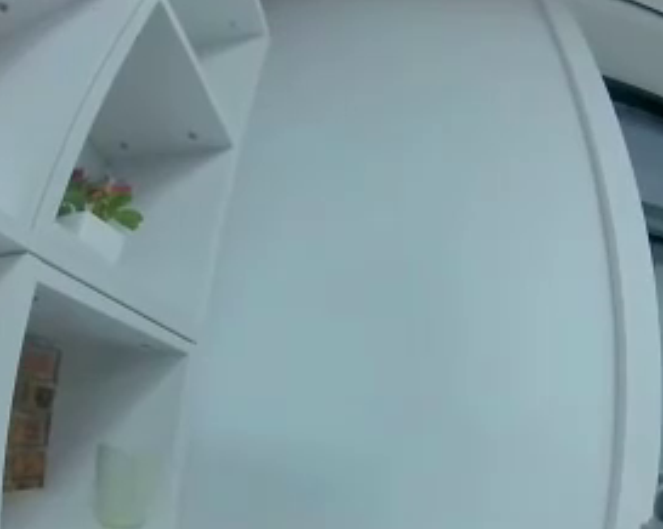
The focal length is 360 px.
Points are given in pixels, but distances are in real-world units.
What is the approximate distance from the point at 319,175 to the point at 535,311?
0.494 m

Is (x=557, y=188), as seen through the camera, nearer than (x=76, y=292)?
No

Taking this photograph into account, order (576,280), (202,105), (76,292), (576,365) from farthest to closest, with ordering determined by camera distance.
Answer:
(576,280) → (576,365) → (202,105) → (76,292)

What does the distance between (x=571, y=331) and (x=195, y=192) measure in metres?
0.687

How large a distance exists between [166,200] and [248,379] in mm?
330

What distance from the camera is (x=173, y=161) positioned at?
23.04 inches

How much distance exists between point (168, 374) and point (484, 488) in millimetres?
532

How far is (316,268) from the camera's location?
0.696 meters

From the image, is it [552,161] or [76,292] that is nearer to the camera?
[76,292]

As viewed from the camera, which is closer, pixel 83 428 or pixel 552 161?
pixel 83 428

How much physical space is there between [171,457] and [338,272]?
17.05 inches

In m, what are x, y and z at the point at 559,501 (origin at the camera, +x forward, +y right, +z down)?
(0.492, 0.411, 0.371)

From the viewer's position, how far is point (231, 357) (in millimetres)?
629

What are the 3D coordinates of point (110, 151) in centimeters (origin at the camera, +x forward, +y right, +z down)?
(58.2, -36.2, -21.2)

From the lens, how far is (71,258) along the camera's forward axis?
0.253 meters

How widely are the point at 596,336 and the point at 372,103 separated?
67.8 centimetres

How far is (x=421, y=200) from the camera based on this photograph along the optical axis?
2.470ft

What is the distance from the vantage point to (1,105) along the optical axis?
270 millimetres

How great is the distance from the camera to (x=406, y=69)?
3.065 ft

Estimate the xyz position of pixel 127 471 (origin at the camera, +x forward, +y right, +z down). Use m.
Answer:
(0.351, -0.250, 0.238)

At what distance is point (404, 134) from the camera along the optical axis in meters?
0.831

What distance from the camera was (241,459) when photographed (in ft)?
1.795

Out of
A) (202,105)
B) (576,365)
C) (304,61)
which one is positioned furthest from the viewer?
(304,61)
